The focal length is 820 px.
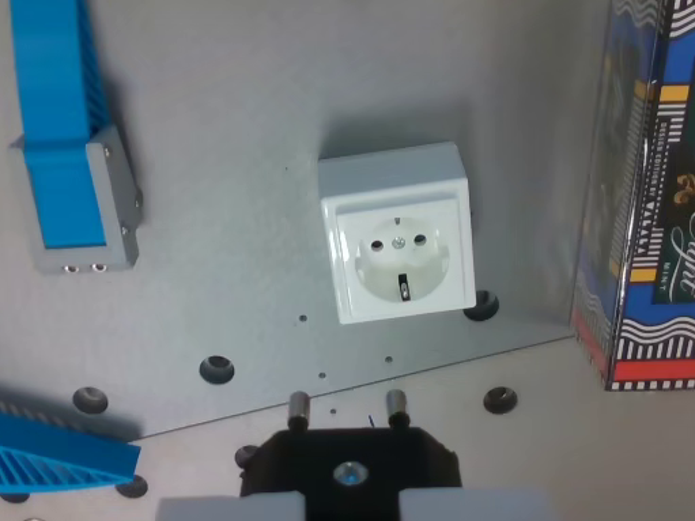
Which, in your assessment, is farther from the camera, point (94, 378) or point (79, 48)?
point (94, 378)

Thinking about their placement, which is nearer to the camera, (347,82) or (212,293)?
(347,82)

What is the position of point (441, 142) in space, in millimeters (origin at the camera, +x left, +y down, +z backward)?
(-42, -53, -376)

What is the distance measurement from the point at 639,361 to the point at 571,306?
2.43 inches

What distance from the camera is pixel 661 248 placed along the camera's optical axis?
1.110ft

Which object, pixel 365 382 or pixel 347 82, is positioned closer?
pixel 347 82

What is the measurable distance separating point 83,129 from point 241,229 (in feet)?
0.29

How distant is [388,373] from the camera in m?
0.43

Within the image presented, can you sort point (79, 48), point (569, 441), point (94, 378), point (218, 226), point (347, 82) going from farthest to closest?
point (569, 441), point (94, 378), point (218, 226), point (347, 82), point (79, 48)

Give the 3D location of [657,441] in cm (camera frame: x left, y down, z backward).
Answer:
(-17.2, 10.1, -46.0)

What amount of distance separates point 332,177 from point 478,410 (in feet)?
0.54

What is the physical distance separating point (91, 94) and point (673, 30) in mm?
227

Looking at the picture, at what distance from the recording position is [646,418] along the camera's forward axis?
0.45 meters

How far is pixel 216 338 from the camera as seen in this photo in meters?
0.42

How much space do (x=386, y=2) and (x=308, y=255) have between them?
12.1 cm

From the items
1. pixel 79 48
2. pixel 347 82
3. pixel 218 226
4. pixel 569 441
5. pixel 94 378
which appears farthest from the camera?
pixel 569 441

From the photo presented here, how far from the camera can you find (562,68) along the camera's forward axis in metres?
0.36

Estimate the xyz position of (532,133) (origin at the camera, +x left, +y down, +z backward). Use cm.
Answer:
(-8.3, -5.7, -37.7)

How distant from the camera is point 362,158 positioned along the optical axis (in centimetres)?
37.2

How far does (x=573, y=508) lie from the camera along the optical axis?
1.570 ft

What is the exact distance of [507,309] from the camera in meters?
0.42

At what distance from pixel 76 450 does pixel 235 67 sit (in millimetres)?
209

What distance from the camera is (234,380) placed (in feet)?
1.40
